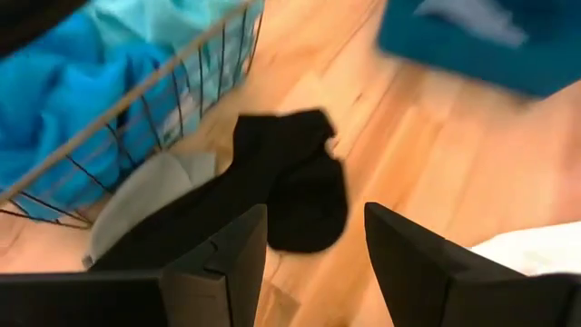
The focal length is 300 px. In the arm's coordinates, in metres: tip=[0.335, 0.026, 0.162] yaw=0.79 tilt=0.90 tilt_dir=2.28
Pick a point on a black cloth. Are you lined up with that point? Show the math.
Black cloth: at (295, 177)
Where the gripper would land if it went straight down: (284, 290)
Offset right in the image ~ 0.008 m
Offset up in the image ~ 0.102 m
Image right, in the arm's axes = (cos(yaw), sin(yaw)) = (cos(0.79), sin(0.79)) = (0.704, 0.710)
Image up, in the arm's axes = (-sin(yaw), cos(yaw)) = (-0.710, 0.704)
Move = offset right * image right + offset up * image up = 0.008 * (0.704, 0.710) + 0.102 * (-0.710, 0.704) = (-0.067, 0.077) m
New position = tip + move = (0.335, 0.026) + (-0.067, 0.077) = (0.268, 0.103) m
Distance to move = sqrt((-0.067)**2 + 0.077**2) = 0.102 m
Lined up (within 0.02 m)? 0.102 >= 0.02, so no
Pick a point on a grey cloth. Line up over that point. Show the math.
Grey cloth: at (150, 192)
Where the gripper would land if it went straight down: (284, 290)
Offset right in the image ~ -0.119 m
Offset up in the image ~ 0.072 m
Image right, in the arm's axes = (cos(yaw), sin(yaw)) = (cos(0.79), sin(0.79)) = (0.704, 0.710)
Image up, in the arm's axes = (-sin(yaw), cos(yaw)) = (-0.710, 0.704)
Move = offset right * image right + offset up * image up = -0.119 * (0.704, 0.710) + 0.072 * (-0.710, 0.704) = (-0.135, -0.034) m
New position = tip + move = (0.335, 0.026) + (-0.135, -0.034) = (0.200, -0.008) m
Distance to move = sqrt((-0.135)**2 + (-0.034)**2) = 0.139 m
Already lined up (within 0.02 m)? 0.139 >= 0.02, so no
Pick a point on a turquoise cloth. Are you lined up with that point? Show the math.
Turquoise cloth: at (150, 19)
Where the gripper would land if it went straight down: (284, 290)
Offset right in the image ~ -0.111 m
Offset up in the image ~ 0.160 m
Image right, in the arm's axes = (cos(yaw), sin(yaw)) = (cos(0.79), sin(0.79)) = (0.704, 0.710)
Image up, in the arm's axes = (-sin(yaw), cos(yaw)) = (-0.710, 0.704)
Move = offset right * image right + offset up * image up = -0.111 * (0.704, 0.710) + 0.160 * (-0.710, 0.704) = (-0.192, 0.034) m
New position = tip + move = (0.335, 0.026) + (-0.192, 0.034) = (0.143, 0.060) m
Distance to move = sqrt((-0.192)**2 + 0.034**2) = 0.195 m
Lined up (within 0.02 m)? 0.195 >= 0.02, so no
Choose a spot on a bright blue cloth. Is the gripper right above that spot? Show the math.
Bright blue cloth: at (54, 109)
Where the gripper would land if it went straight down: (284, 290)
Offset right in the image ~ -0.163 m
Offset up in the image ~ 0.092 m
Image right, in the arm's axes = (cos(yaw), sin(yaw)) = (cos(0.79), sin(0.79)) = (0.704, 0.710)
Image up, in the arm's axes = (-sin(yaw), cos(yaw)) = (-0.710, 0.704)
Move = offset right * image right + offset up * image up = -0.163 * (0.704, 0.710) + 0.092 * (-0.710, 0.704) = (-0.180, -0.051) m
New position = tip + move = (0.335, 0.026) + (-0.180, -0.051) = (0.155, -0.025) m
Distance to move = sqrt((-0.180)**2 + (-0.051)**2) = 0.187 m
Lined up (within 0.02 m)? 0.187 >= 0.02, so no
